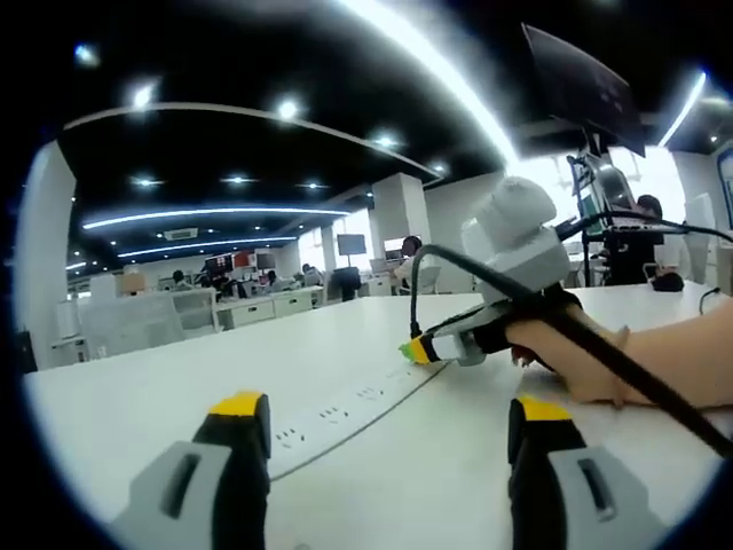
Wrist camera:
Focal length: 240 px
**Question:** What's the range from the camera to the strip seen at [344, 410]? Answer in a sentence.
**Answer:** Looking through the camera, the strip seen at [344, 410] is about 19.1 centimetres away.

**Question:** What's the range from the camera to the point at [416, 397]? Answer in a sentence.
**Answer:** Looking through the camera, the point at [416, 397] is about 20.5 centimetres away.

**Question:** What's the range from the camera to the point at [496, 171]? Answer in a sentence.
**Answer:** Looking through the camera, the point at [496, 171] is about 466.2 centimetres away.

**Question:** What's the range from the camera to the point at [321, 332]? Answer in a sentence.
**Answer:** Looking through the camera, the point at [321, 332] is about 51.0 centimetres away.

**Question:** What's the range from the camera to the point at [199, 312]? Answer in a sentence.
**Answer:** Looking through the camera, the point at [199, 312] is about 150.0 centimetres away.

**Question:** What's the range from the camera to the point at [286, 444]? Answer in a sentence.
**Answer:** Looking through the camera, the point at [286, 444] is about 14.2 centimetres away.

